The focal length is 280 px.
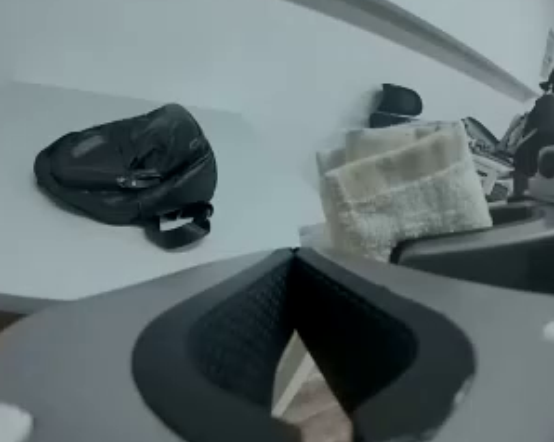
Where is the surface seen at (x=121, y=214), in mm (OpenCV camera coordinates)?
(-246, 1, 435)

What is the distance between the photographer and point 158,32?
0.906m

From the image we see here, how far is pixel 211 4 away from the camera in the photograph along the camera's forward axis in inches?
35.22

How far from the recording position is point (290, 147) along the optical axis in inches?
57.97

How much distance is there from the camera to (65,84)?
907 mm

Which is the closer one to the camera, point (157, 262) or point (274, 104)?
point (157, 262)

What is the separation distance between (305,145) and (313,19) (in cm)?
68.0

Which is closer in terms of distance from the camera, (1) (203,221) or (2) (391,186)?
(2) (391,186)

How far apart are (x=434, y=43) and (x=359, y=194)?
191.3 cm

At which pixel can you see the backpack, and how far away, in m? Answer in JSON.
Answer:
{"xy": [131, 168], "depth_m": 0.455}

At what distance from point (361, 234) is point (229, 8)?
1199mm

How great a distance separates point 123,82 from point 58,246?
35.59 inches

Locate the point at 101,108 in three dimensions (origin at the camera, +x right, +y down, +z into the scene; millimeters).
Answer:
(-620, -345, 841)

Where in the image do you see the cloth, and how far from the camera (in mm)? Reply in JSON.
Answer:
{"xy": [411, 186], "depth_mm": 130}

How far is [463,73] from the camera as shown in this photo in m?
1.636

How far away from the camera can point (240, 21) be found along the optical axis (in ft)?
3.205

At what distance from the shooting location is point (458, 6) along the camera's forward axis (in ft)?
3.845

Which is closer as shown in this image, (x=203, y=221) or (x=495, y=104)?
(x=203, y=221)

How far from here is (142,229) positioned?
1.505 feet
